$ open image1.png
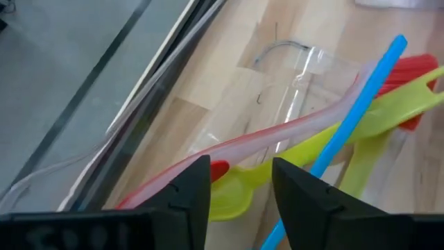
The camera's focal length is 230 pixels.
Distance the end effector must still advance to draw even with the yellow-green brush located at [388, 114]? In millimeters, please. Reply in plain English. The yellow-green brush located at [388, 114] lies ahead of the gripper tips, along the gripper axis, by 37 millimetres.
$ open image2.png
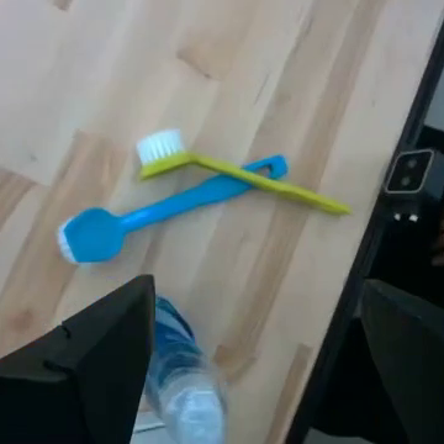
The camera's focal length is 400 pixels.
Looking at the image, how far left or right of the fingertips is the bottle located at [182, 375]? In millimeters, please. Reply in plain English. To line the gripper up with the bottle located at [182, 375], it needs to move 33 millimetres left.
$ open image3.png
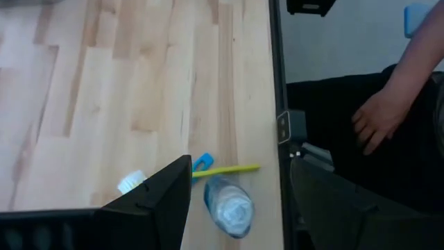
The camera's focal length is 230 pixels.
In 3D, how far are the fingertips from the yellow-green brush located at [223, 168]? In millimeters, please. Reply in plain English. The yellow-green brush located at [223, 168] sits 263 millimetres from the gripper's fingertips.
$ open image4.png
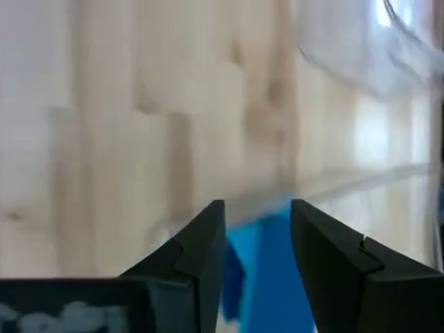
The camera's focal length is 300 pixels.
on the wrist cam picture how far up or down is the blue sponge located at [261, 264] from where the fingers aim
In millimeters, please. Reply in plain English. Measured in the wrist cam image, the blue sponge located at [261, 264]'s vertical distance from the end effector's aim line is 82 millimetres down.
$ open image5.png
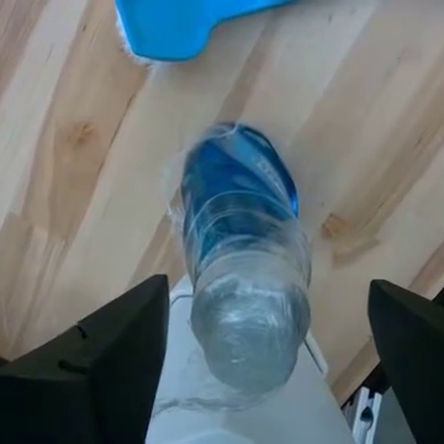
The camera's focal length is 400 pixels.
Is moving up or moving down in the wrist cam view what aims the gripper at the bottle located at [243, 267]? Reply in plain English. To be aimed dead at the bottle located at [243, 267], I should move in my camera view up.
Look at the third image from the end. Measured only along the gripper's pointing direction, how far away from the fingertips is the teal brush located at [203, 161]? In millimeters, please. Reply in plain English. The teal brush located at [203, 161] lies ahead of the gripper tips, along the gripper axis, by 239 millimetres.
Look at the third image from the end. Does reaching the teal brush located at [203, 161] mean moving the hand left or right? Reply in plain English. Relative to the end effector, the teal brush located at [203, 161] falls on the left.
